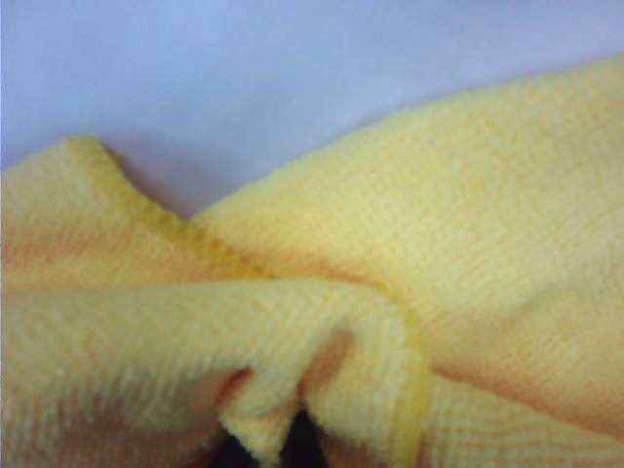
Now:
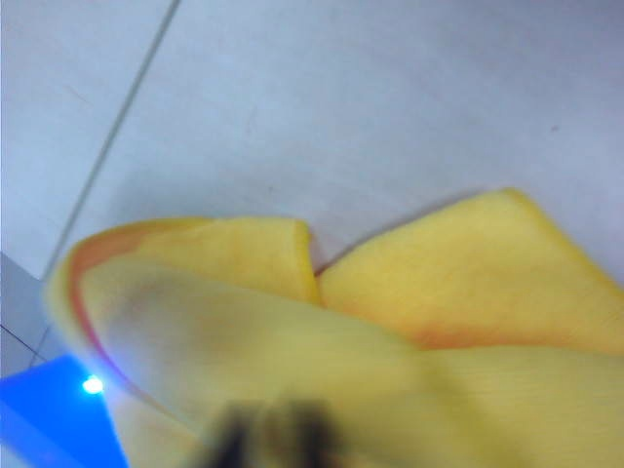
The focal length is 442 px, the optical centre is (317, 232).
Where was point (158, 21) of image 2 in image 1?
out of view
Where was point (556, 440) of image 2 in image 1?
out of view
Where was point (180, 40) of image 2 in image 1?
out of view
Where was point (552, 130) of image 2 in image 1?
out of view
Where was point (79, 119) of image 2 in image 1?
out of view
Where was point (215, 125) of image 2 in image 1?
out of view
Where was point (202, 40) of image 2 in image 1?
out of view
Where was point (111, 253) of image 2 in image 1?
out of view
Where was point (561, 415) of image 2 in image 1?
out of view
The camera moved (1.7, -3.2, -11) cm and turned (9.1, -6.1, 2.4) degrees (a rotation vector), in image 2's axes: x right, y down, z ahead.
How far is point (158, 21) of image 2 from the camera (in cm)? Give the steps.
Same point in image 1: out of view, so can't triangulate
Depth by eye ≈ 19.7 cm
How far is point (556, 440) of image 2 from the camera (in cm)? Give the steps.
Same point in image 1: out of view, so can't triangulate
Depth by eye ≈ 14.8 cm
